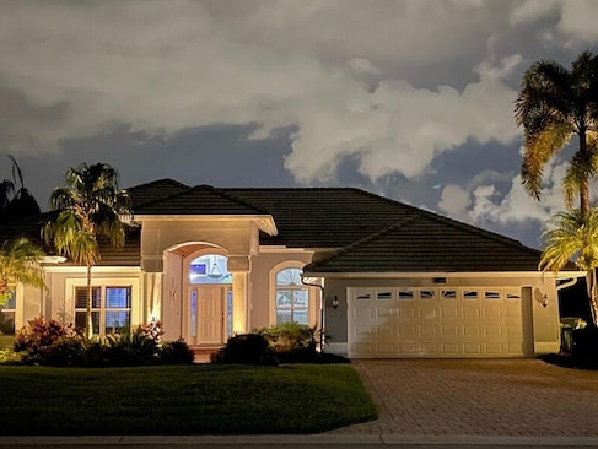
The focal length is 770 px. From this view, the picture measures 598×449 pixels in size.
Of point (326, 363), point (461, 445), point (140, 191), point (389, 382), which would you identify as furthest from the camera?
point (140, 191)

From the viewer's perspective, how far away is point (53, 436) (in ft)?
36.4

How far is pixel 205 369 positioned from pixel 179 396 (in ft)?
10.6

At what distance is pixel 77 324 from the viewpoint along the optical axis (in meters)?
22.9

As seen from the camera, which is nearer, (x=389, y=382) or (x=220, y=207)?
(x=389, y=382)

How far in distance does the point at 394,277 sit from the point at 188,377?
817cm

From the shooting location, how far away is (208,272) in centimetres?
2495

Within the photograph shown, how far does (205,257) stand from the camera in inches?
982

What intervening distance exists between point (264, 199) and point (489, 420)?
17.3 meters

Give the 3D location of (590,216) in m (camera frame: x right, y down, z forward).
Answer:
(8.12, -0.22, 21.62)

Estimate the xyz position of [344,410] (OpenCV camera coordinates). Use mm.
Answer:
(740, 3033, 12665)

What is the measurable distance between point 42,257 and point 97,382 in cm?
758

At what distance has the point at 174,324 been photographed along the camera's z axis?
23426 mm

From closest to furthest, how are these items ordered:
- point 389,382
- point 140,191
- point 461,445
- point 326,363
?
1. point 461,445
2. point 389,382
3. point 326,363
4. point 140,191

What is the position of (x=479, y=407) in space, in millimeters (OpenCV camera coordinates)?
(3136, 3190, 13522)

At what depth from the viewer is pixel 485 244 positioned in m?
22.7

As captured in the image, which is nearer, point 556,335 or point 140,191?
point 556,335

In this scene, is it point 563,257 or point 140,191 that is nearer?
point 563,257

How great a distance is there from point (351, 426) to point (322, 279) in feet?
33.6

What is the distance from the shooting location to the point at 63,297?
22.8 metres

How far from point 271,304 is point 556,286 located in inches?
330

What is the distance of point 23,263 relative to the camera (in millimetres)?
20375

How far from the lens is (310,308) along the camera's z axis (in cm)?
2405
